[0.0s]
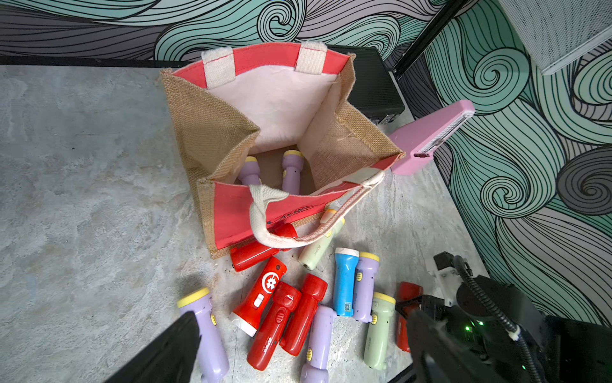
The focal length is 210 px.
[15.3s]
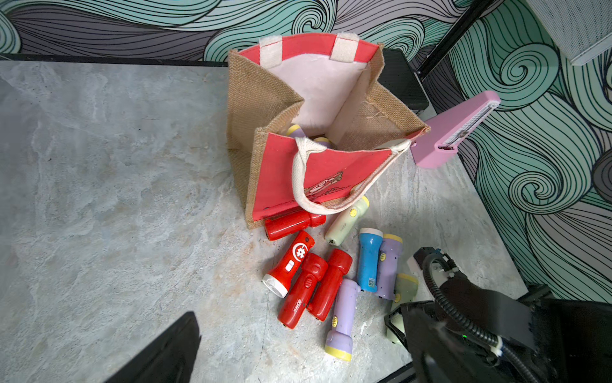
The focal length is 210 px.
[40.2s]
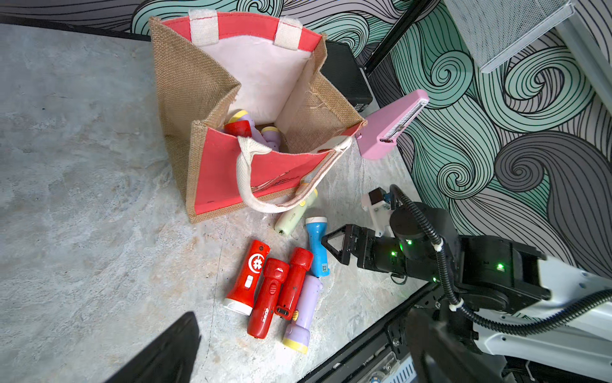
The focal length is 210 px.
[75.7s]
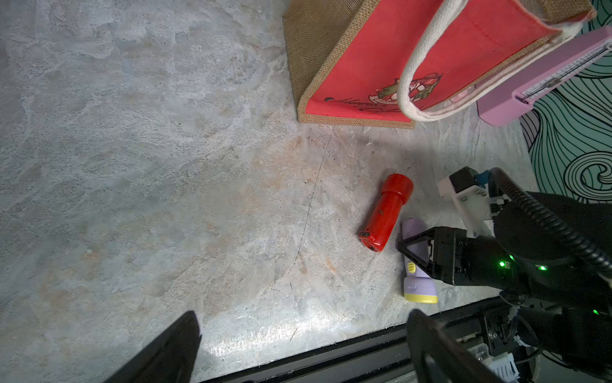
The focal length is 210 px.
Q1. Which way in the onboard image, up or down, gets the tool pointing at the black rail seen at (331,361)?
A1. Down.

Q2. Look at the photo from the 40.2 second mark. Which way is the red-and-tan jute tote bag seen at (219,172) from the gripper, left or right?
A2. Left.

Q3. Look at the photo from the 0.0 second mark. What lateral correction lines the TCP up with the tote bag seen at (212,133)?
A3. 4in to the left.

